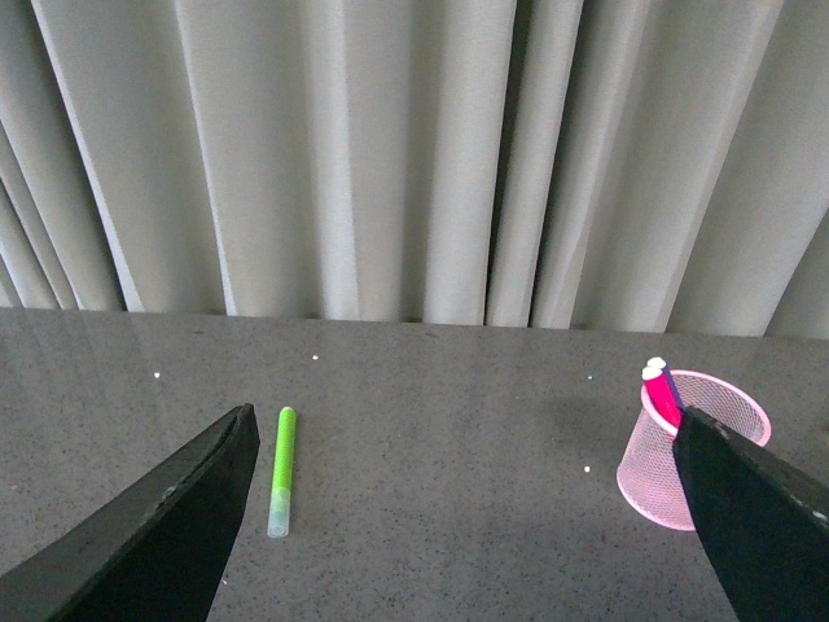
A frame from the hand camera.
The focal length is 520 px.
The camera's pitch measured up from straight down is 60°.
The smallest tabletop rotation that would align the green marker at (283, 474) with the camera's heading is 10°.
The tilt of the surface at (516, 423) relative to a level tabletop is 0°.
